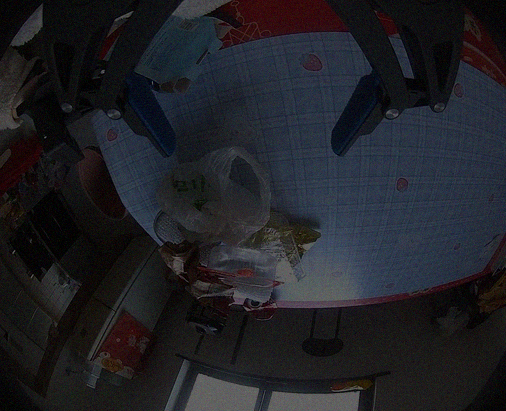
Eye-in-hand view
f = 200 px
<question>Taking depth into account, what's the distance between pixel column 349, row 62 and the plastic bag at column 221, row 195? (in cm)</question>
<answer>Taking depth into account, pixel column 349, row 62 and the plastic bag at column 221, row 195 are 25.4 centimeters apart.</answer>
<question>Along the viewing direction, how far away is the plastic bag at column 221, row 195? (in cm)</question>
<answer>The z-distance from the camera to the plastic bag at column 221, row 195 is 26.6 centimeters.</answer>
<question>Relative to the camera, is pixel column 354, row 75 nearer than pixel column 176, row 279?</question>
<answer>yes</answer>
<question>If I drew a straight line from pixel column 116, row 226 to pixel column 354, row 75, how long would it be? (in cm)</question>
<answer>As the crow flies, pixel column 116, row 226 to pixel column 354, row 75 is 248.7 centimeters.</answer>
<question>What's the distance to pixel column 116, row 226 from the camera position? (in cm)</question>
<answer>Pixel column 116, row 226 lies at roughly 190.2 centimeters from the camera.</answer>
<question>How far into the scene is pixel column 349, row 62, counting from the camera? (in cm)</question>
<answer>In this image, the depth of pixel column 349, row 62 is roughly 17.1 centimeters.</answer>
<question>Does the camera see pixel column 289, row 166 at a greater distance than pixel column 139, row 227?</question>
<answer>no</answer>
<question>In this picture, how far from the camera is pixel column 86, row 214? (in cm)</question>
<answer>The depth of pixel column 86, row 214 is 200.2 centimeters.</answer>
